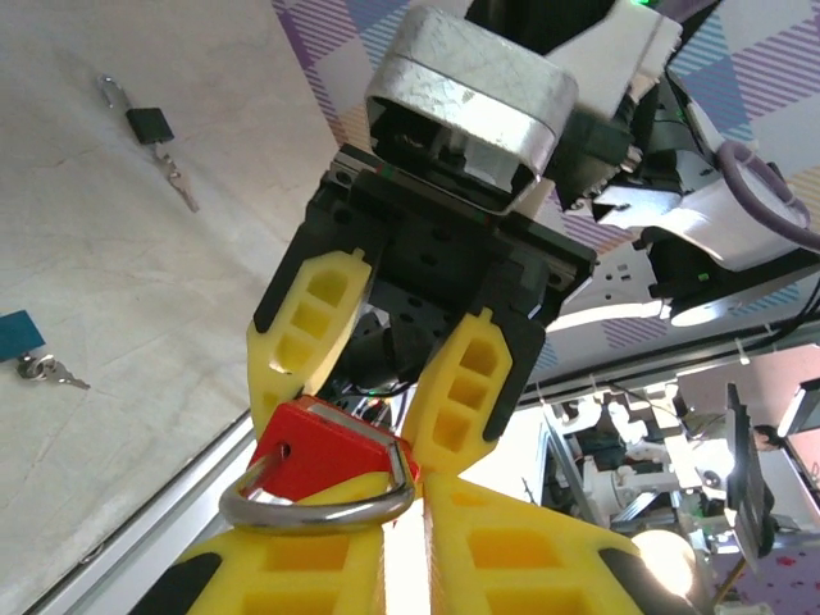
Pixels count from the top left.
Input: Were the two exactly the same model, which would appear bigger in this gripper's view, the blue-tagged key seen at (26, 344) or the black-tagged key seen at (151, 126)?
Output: the blue-tagged key
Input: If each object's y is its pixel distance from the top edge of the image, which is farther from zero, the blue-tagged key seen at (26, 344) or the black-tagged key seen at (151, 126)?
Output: the blue-tagged key
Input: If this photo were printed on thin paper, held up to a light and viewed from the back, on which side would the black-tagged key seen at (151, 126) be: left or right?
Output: right
